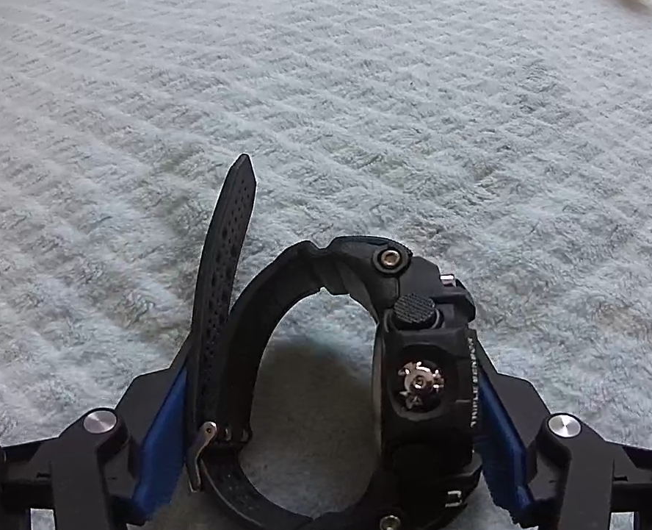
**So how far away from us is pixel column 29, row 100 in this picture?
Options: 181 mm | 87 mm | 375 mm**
181 mm

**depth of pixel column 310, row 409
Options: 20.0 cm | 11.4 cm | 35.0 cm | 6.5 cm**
11.4 cm

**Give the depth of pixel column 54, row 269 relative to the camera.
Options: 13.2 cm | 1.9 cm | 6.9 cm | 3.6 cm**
13.2 cm

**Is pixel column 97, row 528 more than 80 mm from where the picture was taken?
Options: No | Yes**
No

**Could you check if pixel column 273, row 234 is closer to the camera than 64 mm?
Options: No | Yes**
No

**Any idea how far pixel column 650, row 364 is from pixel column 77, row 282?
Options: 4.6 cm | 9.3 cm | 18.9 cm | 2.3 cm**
18.9 cm

